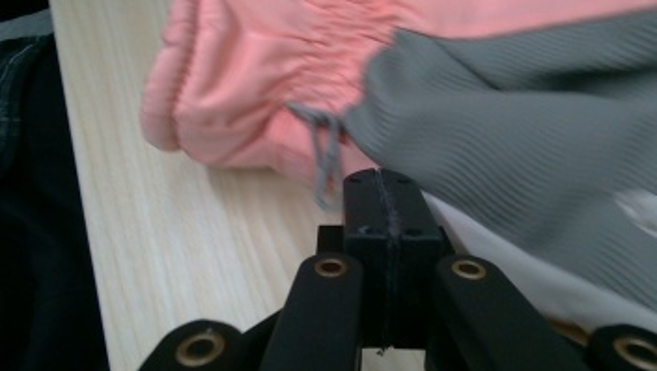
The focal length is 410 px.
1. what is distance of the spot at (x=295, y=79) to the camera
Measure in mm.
120 mm
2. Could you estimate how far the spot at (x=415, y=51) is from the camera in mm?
116 mm
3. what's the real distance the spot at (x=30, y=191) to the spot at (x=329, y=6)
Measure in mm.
257 mm
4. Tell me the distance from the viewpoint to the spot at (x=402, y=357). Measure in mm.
108 mm
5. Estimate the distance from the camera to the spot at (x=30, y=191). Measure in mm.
275 mm
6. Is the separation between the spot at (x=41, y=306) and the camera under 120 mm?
No
